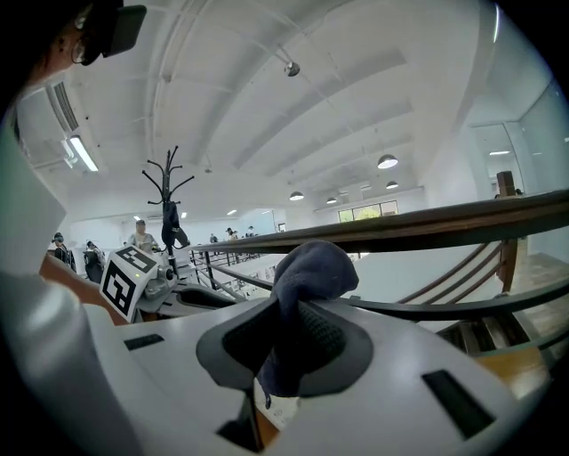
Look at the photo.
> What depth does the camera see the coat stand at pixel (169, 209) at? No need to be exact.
75cm.
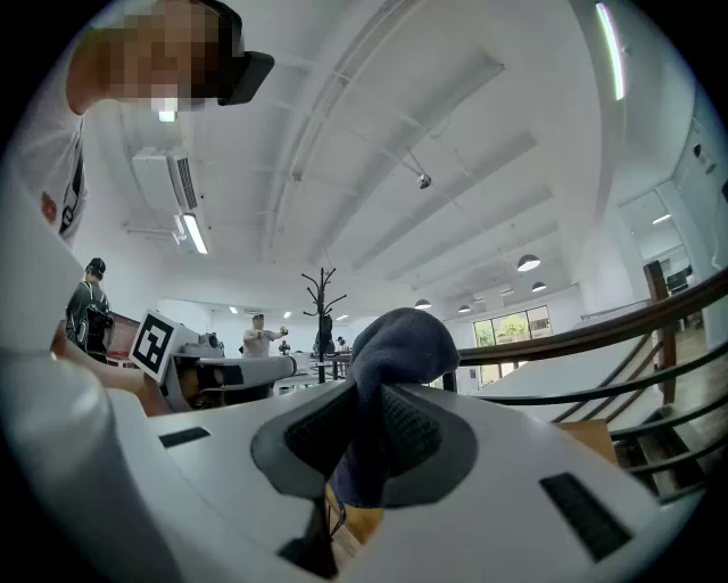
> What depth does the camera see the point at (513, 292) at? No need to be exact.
597cm.
